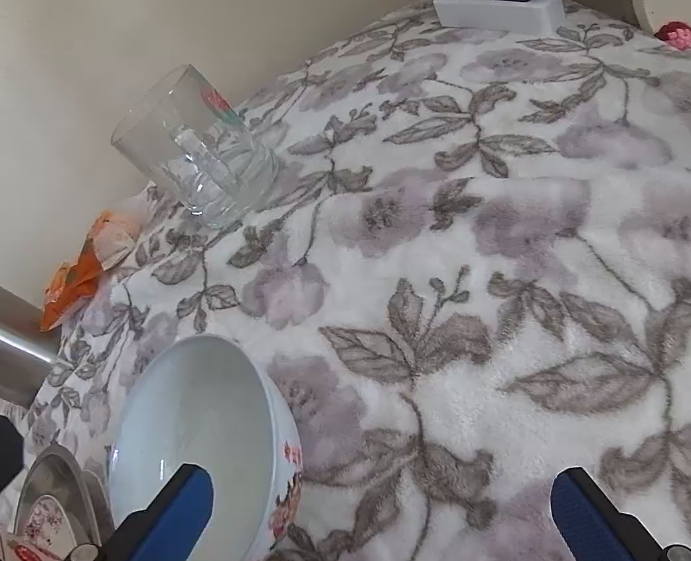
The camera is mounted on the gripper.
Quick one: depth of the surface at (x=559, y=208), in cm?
Looks like 17.7 cm.
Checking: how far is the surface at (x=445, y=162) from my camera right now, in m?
Close to 0.230 m.
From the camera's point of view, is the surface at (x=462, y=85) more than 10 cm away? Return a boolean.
True
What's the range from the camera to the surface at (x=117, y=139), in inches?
About 9.6 in from the camera.
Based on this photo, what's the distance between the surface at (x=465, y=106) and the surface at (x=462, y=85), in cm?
My estimate is 3.0 cm.
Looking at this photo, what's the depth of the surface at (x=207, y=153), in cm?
Looks like 26.4 cm.
